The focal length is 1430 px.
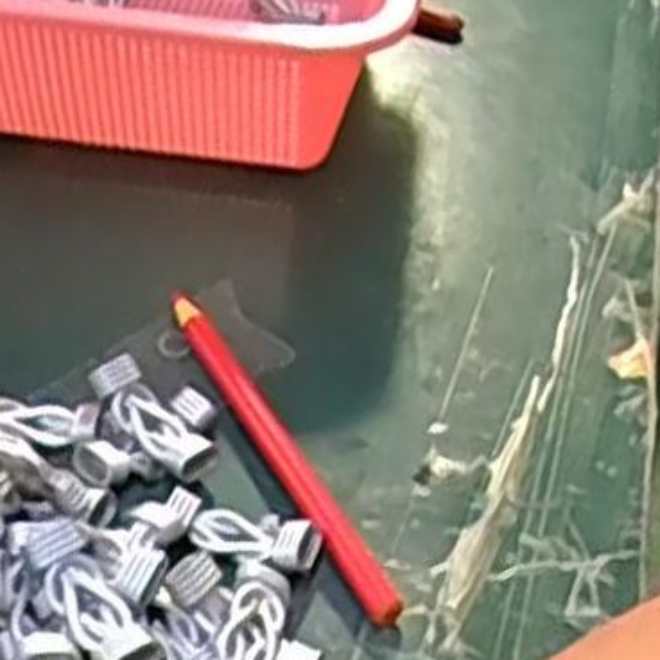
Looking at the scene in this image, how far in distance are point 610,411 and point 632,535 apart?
0.162 ft

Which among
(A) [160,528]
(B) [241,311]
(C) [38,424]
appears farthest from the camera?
(B) [241,311]

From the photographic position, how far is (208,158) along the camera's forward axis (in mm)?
522

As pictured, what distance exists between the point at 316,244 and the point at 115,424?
0.377ft

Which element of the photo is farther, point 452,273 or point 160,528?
point 452,273

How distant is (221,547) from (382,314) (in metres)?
0.114

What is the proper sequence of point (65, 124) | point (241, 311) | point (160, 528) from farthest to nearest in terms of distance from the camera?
point (65, 124), point (241, 311), point (160, 528)

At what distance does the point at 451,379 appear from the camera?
0.450 meters

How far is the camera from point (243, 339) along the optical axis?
46.1 centimetres

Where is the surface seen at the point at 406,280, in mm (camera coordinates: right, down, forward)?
(26, -17, 487)

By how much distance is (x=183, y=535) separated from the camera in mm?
381

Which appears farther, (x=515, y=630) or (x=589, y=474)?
(x=589, y=474)

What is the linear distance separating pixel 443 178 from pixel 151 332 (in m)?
0.138

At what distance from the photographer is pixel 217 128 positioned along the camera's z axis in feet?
1.664

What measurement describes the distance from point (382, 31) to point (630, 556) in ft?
0.616

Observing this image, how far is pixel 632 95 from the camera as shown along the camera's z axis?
0.572 m

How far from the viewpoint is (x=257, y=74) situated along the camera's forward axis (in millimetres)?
478

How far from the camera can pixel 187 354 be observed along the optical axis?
448mm

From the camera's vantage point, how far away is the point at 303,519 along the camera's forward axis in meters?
0.395

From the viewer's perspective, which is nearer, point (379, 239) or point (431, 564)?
point (431, 564)

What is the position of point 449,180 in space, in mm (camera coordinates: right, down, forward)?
(44, -55, 530)

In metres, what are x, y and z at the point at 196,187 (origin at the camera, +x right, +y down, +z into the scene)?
(-0.049, -0.053, 0.525)

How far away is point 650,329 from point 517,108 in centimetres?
13.0
